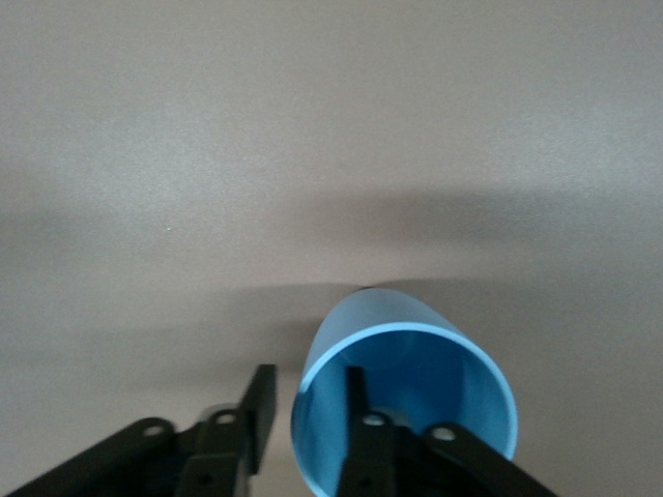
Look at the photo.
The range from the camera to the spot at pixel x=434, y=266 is 236 mm.
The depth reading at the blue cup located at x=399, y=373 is 236 mm.
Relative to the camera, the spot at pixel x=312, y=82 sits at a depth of 219 mm.
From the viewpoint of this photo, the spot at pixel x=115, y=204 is 227 mm away.
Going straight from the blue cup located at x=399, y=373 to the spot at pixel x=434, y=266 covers 66 mm.
